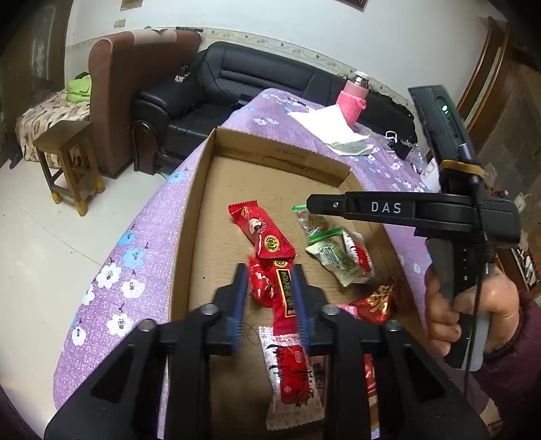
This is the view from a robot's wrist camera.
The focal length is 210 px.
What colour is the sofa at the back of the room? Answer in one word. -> Black
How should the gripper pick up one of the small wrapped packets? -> Gently, without crushing it
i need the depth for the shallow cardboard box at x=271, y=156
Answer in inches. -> 10.3
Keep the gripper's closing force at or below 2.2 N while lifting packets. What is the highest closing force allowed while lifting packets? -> 2.2 N
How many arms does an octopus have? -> An octopus has eight arms.
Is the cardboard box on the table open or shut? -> Open at the top
